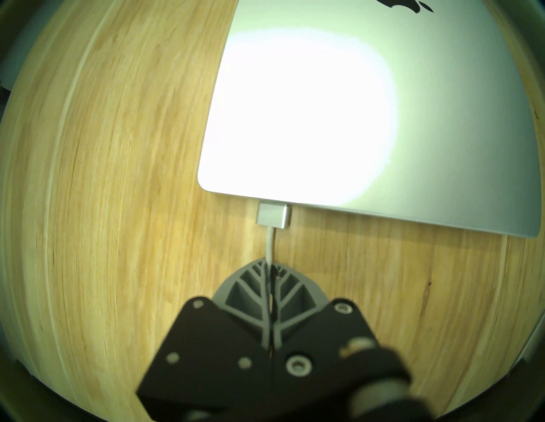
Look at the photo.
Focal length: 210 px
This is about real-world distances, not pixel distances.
The distance from pixel x=452, y=100 to pixel x=167, y=185 is 180mm.
The distance from pixel x=142, y=82 to pixel x=465, y=291 is 267mm.
The distance from pixel x=109, y=283 to pixel x=165, y=90 is 148mm.
Of pixel x=167, y=185 and pixel x=415, y=260, the more remote from the camera is pixel x=167, y=185.
In terms of distance to the camera, between pixel x=465, y=291 and pixel x=142, y=82 the larger belongs to pixel x=142, y=82.
